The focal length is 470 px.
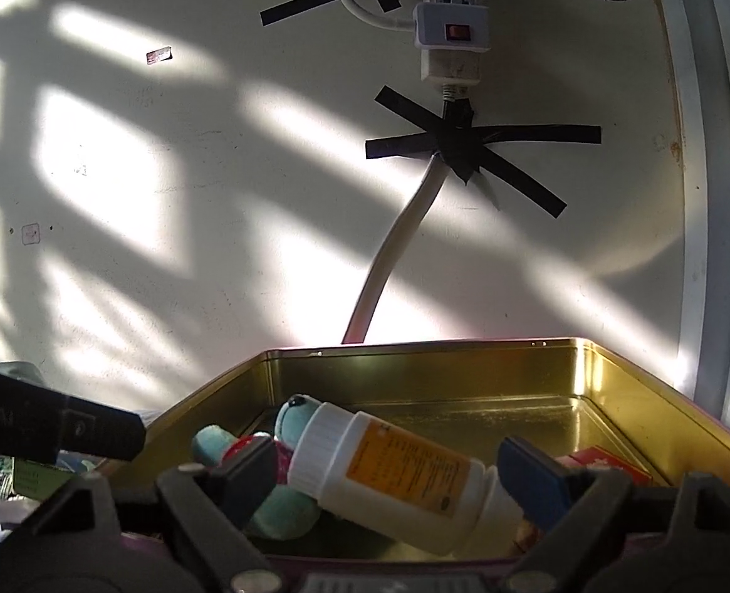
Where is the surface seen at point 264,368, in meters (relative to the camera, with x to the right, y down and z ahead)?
(-0.093, 0.065, 0.417)

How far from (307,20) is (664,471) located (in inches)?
19.40

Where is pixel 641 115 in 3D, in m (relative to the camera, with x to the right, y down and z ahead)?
(0.285, -0.198, 0.402)

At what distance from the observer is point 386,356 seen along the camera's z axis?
1.384 feet

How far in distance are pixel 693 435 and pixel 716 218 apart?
11.28 inches

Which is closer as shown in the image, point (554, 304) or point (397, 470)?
point (397, 470)

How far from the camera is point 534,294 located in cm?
43.8

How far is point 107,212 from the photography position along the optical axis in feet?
1.489

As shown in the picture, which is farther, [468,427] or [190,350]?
[190,350]

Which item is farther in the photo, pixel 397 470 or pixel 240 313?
pixel 240 313

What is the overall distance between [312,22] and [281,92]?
0.267ft

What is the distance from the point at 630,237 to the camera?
0.422m

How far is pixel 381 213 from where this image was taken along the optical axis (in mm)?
436

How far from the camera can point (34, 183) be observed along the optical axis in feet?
1.490

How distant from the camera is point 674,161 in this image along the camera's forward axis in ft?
1.331

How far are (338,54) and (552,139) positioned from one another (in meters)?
0.224

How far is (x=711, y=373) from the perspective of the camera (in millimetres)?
391

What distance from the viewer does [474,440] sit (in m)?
0.356

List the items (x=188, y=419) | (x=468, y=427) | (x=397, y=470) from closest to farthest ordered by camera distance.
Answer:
(x=397, y=470), (x=188, y=419), (x=468, y=427)

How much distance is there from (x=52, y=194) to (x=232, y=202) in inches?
9.53

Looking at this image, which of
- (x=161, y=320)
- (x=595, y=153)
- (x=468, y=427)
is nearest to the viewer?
(x=468, y=427)

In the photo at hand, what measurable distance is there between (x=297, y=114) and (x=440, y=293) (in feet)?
0.731

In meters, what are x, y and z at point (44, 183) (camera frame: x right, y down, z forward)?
(-0.385, -0.144, 0.453)
